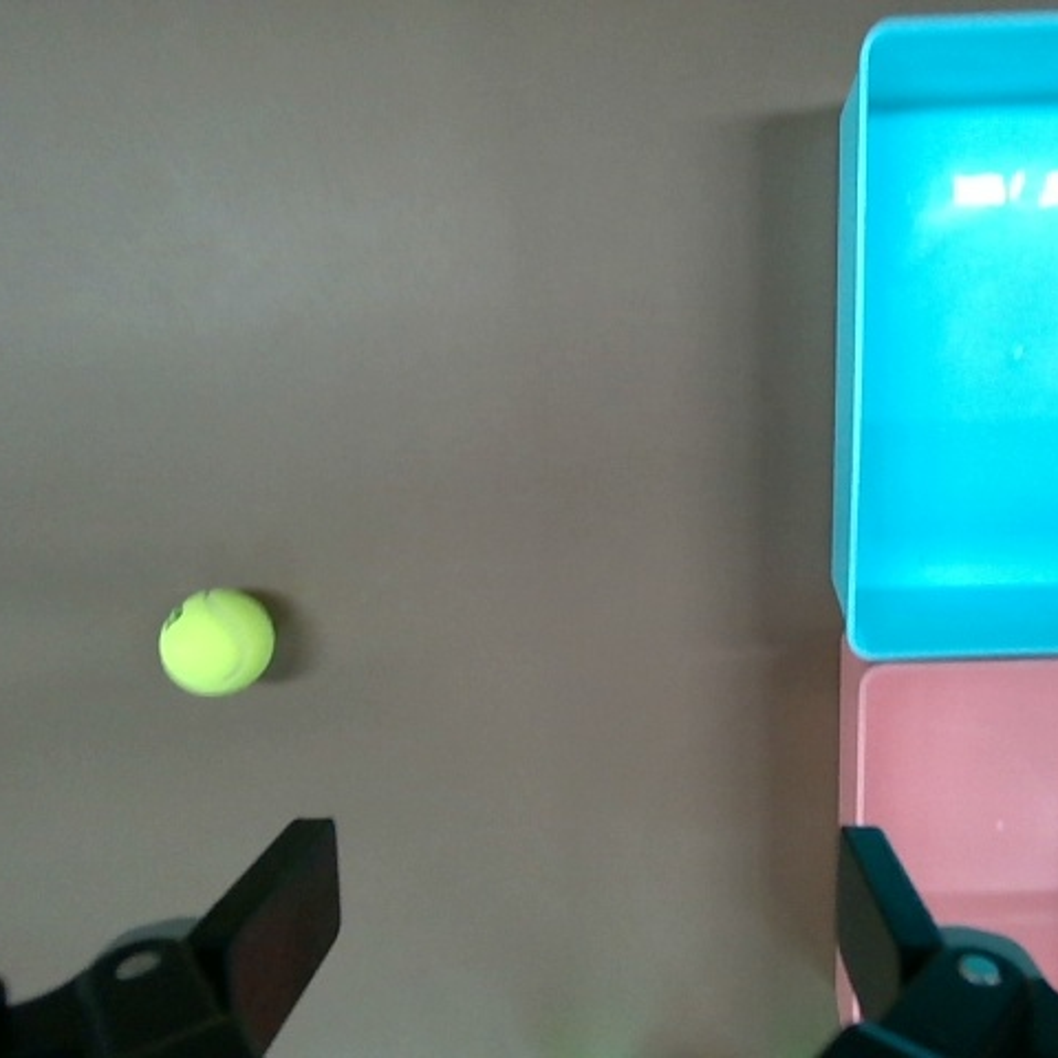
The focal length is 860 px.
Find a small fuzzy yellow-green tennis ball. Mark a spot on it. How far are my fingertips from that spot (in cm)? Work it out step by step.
Where the fingertips would meet: at (595, 843), depth ≈ 16.4 cm
Small fuzzy yellow-green tennis ball: at (217, 638), depth ≈ 53.2 cm
Forward = object depth - fingertip depth = 53.2 - 16.4 = 36.8 cm
Right of the fingertips ≈ -26.2 cm
Down from the fingertips ≈ 0.6 cm
Straight-line distance = sqrt(forward^2 + right^2 + down^2) = sqrt(36.8^2 + (-26.2)^2 + 0.6^2) = 45.2 cm
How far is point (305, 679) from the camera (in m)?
0.58
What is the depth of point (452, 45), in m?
0.50
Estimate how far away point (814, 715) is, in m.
0.58
